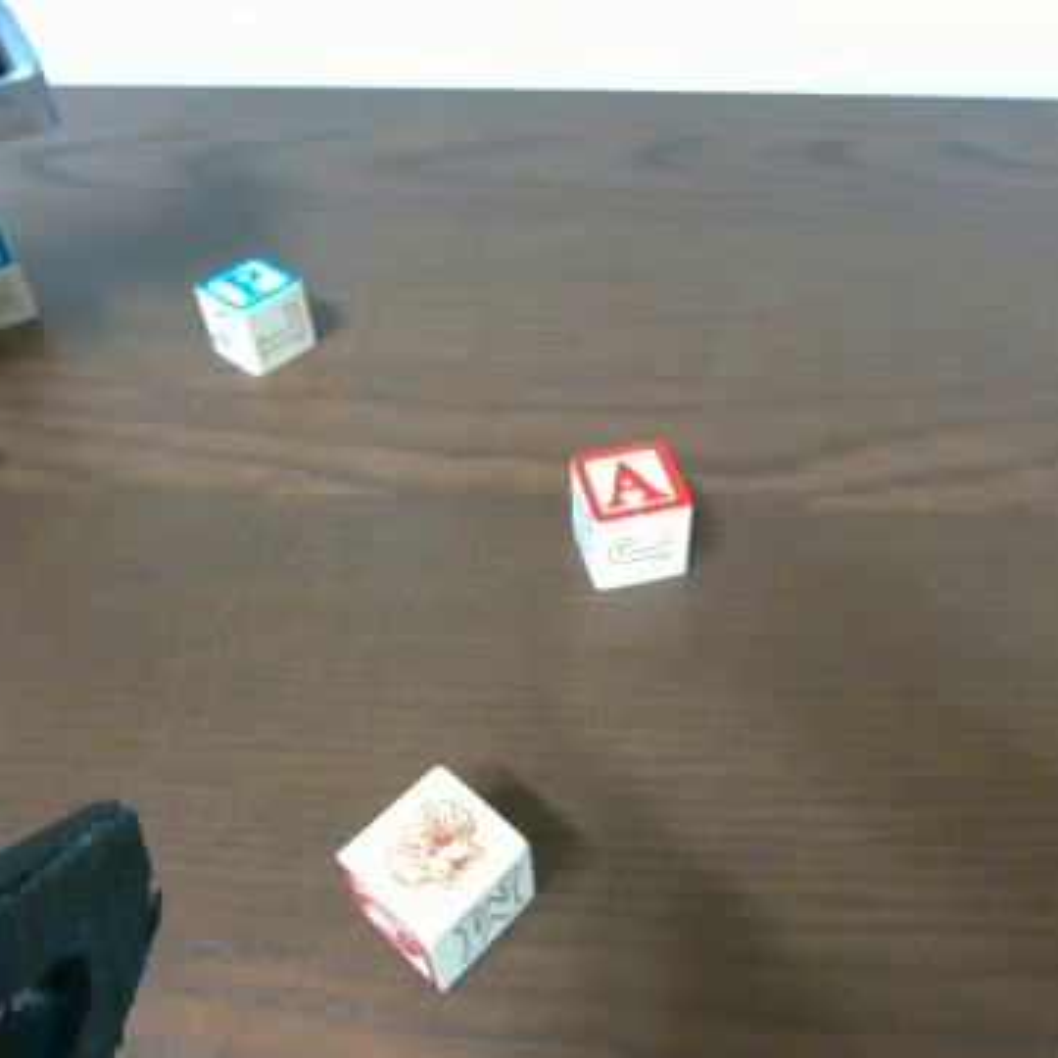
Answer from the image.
Before the grasp: does the red flower drawing fit within a 0.3 inches grip aperture? (Y/N)
N
